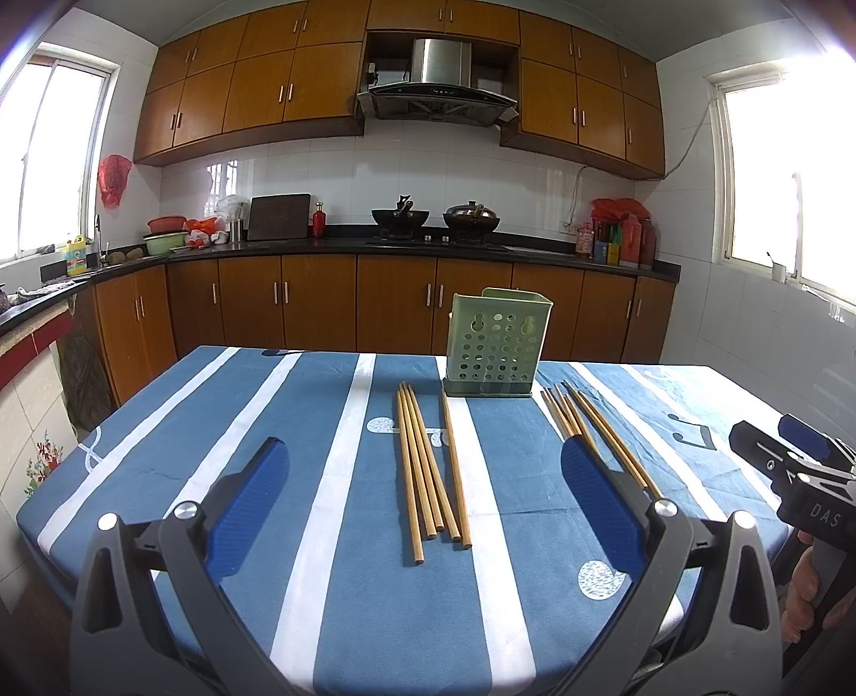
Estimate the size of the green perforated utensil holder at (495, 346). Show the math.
True size: about 15.6 cm
Edges: (491, 397), (503, 288)
Size in pixels = sqrt((503 - 491)^2 + (397 - 288)^2) = 110 px
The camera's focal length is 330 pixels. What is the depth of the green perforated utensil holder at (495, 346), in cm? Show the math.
Distance = focal length * true size / size in pixels = 330 * 15.6 / 110 = 46.8 cm
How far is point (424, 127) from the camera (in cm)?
174.4
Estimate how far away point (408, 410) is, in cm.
40.1
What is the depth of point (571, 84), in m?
1.347
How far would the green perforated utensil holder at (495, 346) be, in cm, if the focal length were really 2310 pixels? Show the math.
Distance = focal length * true size / size in pixels = 2310 * 15.6 / 110 = 327.6 cm
